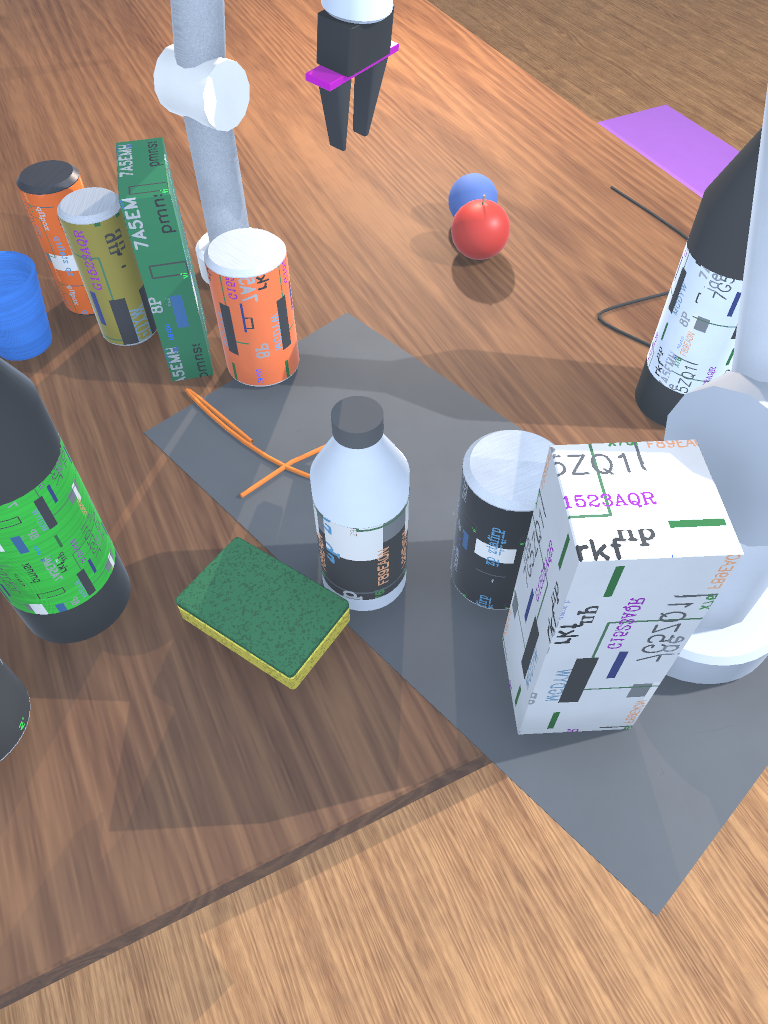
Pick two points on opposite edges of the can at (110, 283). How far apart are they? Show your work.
Physical size: about 13.9 cm
Edges: (83, 188), (128, 345)
Size in the image = sqrt((128 - 83)^2 + (345 - 188)^2) = 163 px
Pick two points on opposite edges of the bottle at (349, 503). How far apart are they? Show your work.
Physical size: about 5.9 cm
Edges: (313, 503), (408, 503)
Size in the image = 408 - 313 = 95 px
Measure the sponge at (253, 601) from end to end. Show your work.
Physical size: about 10.4 cm
Edges: (204, 569), (326, 649)
Size in the image = sqrt((326 - 204)^2 + (649 - 569)^2) = 146 px
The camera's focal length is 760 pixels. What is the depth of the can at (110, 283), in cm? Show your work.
Distance from the camera = focal length * physical size / size in the image = 760 * 13.9 / 163 = 64.8 cm
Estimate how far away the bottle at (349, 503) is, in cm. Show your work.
Distance from the camera = focal length * physical size / size in the image = 760 * 5.9 / 95 = 47.2 cm
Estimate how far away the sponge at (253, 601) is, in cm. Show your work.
Distance from the camera = focal length * physical size / size in the image = 760 * 10.4 / 146 = 54.1 cm
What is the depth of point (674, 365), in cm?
60.7
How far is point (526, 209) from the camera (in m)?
0.864
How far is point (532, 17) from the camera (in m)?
3.043
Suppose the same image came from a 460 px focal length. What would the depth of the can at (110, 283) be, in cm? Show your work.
Distance from the camera = focal length * physical size / size in the image = 460 * 13.9 / 163 = 39.2 cm
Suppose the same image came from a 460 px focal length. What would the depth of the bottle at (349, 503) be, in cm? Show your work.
Distance from the camera = focal length * physical size / size in the image = 460 * 5.9 / 95 = 28.6 cm
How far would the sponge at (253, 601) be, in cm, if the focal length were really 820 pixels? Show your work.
Distance from the camera = focal length * physical size / size in the image = 820 * 10.4 / 146 = 58.4 cm
